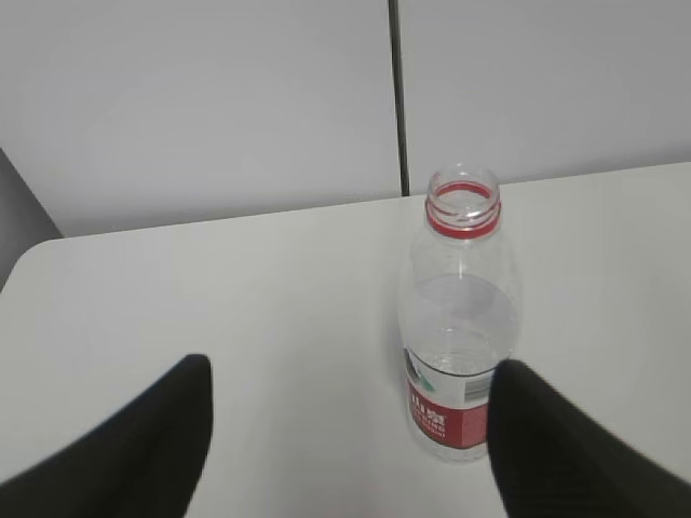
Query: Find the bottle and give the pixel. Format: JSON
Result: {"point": [460, 324]}
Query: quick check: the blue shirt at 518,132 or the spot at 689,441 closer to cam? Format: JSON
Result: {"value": null}
